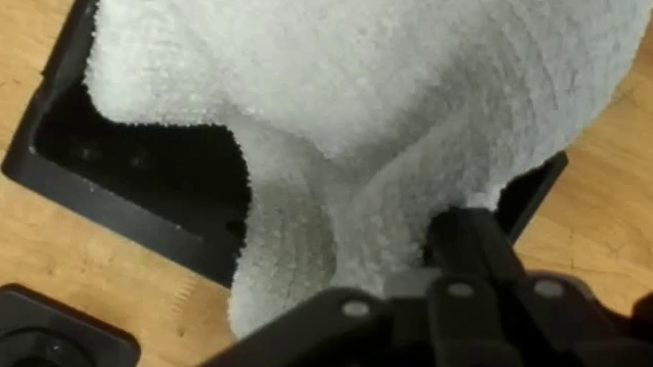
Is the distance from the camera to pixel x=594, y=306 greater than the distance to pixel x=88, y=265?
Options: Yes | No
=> No
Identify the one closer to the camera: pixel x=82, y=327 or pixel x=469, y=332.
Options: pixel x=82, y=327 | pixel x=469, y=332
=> pixel x=469, y=332
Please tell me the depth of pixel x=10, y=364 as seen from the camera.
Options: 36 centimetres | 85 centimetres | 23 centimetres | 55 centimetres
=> 36 centimetres
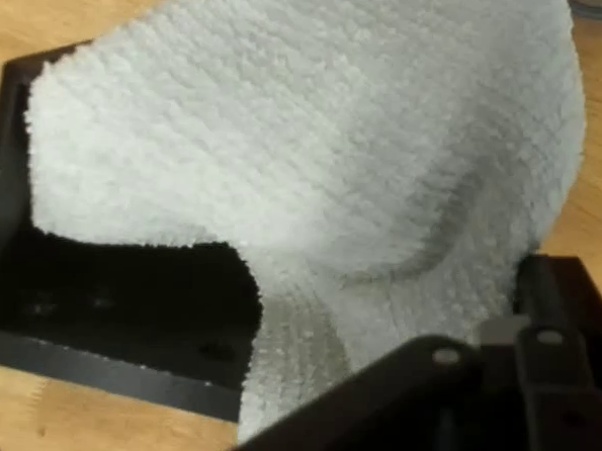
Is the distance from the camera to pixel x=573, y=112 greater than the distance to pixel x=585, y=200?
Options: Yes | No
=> No
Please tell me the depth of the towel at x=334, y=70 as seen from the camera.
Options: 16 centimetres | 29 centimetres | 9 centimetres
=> 16 centimetres
